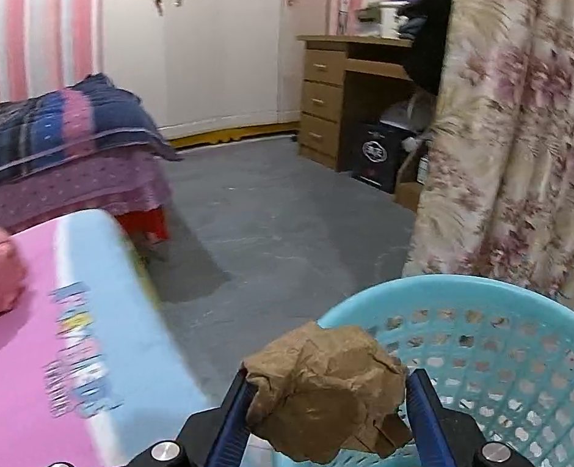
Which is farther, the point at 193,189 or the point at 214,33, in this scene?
the point at 214,33

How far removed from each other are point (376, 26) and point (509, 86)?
1.716 m

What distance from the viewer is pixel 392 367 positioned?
10.5 centimetres

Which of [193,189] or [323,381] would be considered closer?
[323,381]

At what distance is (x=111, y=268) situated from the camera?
30.4 cm

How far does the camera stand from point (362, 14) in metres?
1.990

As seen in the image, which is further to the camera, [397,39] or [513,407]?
[397,39]

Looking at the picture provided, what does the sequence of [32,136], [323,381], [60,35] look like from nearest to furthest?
[323,381]
[32,136]
[60,35]

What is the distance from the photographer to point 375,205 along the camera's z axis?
5.435 feet

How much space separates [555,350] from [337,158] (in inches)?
71.96

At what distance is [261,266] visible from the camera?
1.213 meters

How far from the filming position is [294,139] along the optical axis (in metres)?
2.617

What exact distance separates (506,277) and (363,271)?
48.6 centimetres

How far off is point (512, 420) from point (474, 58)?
21.01 inches

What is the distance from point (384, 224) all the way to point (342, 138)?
65.3 centimetres

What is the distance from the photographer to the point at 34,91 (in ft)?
7.198

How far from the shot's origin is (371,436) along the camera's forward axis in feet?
0.346

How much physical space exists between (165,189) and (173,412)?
0.908 m

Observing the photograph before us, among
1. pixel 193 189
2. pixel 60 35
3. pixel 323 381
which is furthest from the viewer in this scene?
pixel 60 35

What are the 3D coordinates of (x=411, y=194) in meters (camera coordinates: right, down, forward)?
(0.545, -0.181, 1.604)

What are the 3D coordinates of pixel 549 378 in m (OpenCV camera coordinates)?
(0.212, 0.112, 0.234)

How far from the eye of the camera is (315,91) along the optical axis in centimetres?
201.1

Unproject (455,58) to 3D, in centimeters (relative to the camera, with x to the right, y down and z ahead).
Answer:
(26.6, -30.1, 53.6)
